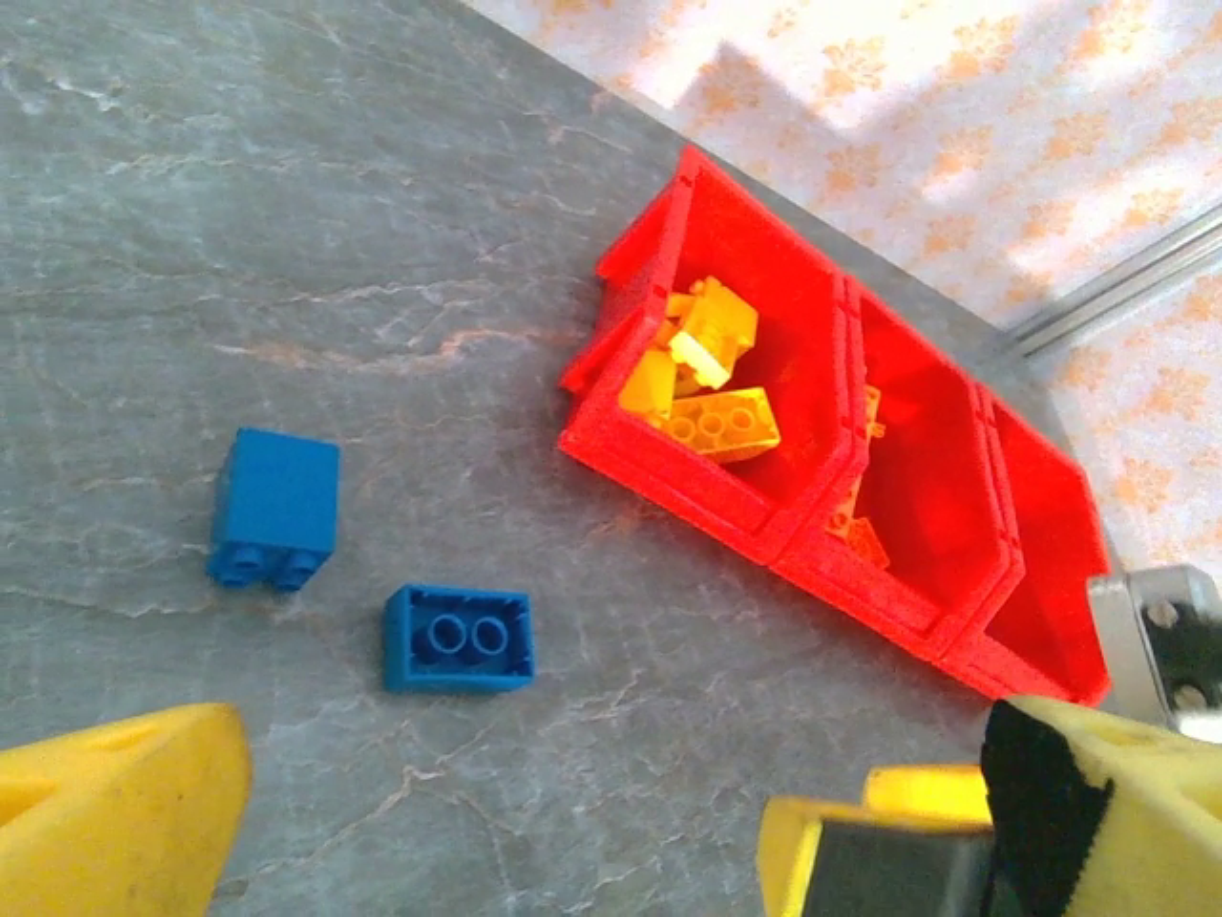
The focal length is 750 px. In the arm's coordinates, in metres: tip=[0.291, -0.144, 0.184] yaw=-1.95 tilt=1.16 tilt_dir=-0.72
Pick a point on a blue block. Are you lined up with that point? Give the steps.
Blue block: pixel (277, 507)
Going straight down, the gripper lands at: (249, 861)
Gap right in the image ≈ -0.023 m (as if seen from straight overhead; perspective puts the point's pixel right of the landing spot)
Gap up in the image ≈ 0.092 m
Image right, in the arm's axes = (cos(yaw), sin(yaw)) = (cos(-1.95), sin(-1.95)) = (-0.370, -0.929)
Image up, in the arm's axes = (-sin(yaw), cos(yaw)) = (0.929, -0.370)
Move = gap right × image right + gap up × image up = -0.023 × (-0.370, -0.929) + 0.092 × (0.929, -0.370) = (0.094, -0.013) m
Target = tip + move = (0.291, -0.144) + (0.094, -0.013) = (0.385, -0.157) m
Distance to move = √(0.094² + (-0.013)²) = 0.095 m
Lined up (within 0.02 m)? 0.095 ≥ 0.02, so no
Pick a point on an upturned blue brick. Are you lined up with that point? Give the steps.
Upturned blue brick: pixel (457, 639)
Going straight down, the gripper lands at: (249, 861)
Gap right in the image ≈ 0.047 m
Gap up in the image ≈ 0.069 m
Image right, in the arm's axes = (cos(yaw), sin(yaw)) = (cos(-1.95), sin(-1.95)) = (-0.370, -0.929)
Image up, in the arm's axes = (-sin(yaw), cos(yaw)) = (0.929, -0.370)
Move = gap right × image right + gap up × image up = 0.047 × (-0.370, -0.929) + 0.069 × (0.929, -0.370) = (0.047, -0.069) m
Target = tip + move = (0.291, -0.144) + (0.047, -0.069) = (0.338, -0.213) m
Distance to move = √(0.047² + (-0.069)²) = 0.083 m
Lined up (within 0.02 m)? 0.083 ≥ 0.02, so no
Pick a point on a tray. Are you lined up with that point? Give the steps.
Tray: pixel (669, 478)
Going straight down, the gripper lands at: (249, 861)
Gap right in the image ≈ 0.130 m
Gap up in the image ≈ 0.154 m
Image right, in the arm's axes = (cos(yaw), sin(yaw)) = (cos(-1.95), sin(-1.95)) = (-0.370, -0.929)
Image up, in the arm's axes = (-sin(yaw), cos(yaw)) = (0.929, -0.370)
Move = gap right × image right + gap up × image up = 0.130 × (-0.370, -0.929) + 0.154 × (0.929, -0.370) = (0.095, -0.178) m
Target = tip + move = (0.291, -0.144) + (0.095, -0.178) = (0.386, -0.322) m
Distance to move = √(0.095² + (-0.178)²) = 0.202 m
Lined up (within 0.02 m)? 0.202 ≥ 0.02, so no
